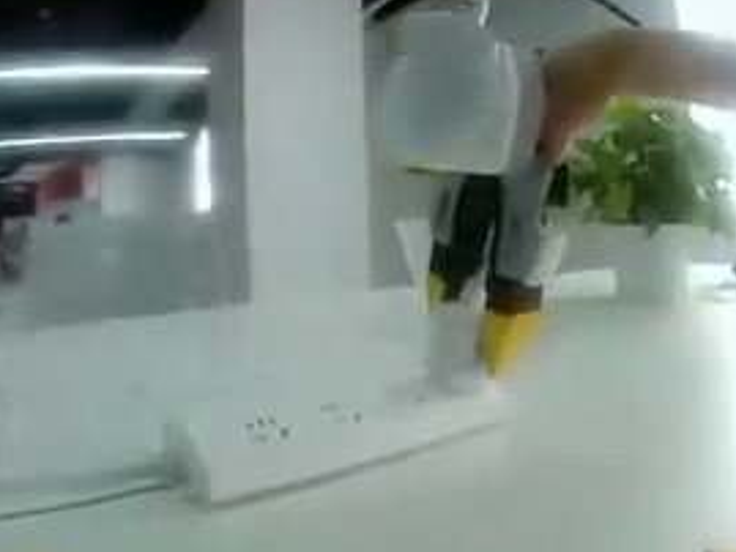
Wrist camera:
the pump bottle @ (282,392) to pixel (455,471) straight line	pump bottle not visible
